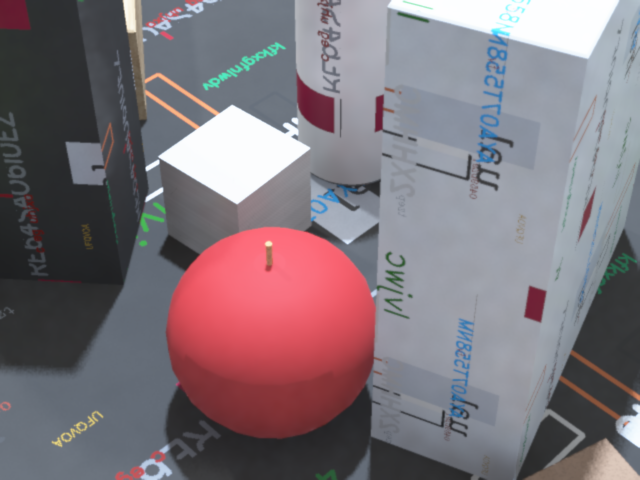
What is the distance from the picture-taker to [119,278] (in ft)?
1.868

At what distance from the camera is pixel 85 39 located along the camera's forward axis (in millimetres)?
481

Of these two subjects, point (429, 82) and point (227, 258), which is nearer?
point (429, 82)

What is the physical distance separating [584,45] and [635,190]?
0.280 m

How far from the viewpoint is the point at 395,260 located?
43.6 centimetres

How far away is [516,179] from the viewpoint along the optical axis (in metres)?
0.388

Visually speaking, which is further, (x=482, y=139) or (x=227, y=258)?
(x=227, y=258)

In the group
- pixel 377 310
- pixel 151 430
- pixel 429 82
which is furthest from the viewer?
pixel 151 430

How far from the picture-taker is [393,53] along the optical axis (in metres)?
0.377

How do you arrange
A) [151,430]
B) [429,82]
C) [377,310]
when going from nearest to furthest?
1. [429,82]
2. [377,310]
3. [151,430]

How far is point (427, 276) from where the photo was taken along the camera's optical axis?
0.434 m

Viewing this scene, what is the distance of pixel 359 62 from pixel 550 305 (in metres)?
0.176

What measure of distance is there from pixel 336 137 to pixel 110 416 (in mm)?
171

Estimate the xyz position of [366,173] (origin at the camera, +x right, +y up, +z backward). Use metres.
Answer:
(0.023, 0.032, -0.610)

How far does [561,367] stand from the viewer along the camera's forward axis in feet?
1.730

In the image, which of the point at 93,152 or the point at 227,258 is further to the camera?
the point at 93,152

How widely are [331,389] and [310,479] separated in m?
0.047

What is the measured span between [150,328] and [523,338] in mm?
189

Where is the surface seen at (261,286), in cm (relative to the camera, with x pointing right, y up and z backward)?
(-2.2, -1.7, -46.7)

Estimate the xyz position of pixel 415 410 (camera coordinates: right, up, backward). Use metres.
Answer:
(0.037, -0.066, -0.487)

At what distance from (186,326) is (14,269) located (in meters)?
0.132

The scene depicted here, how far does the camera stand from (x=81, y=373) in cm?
53.6

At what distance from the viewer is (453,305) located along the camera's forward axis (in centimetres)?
43.8
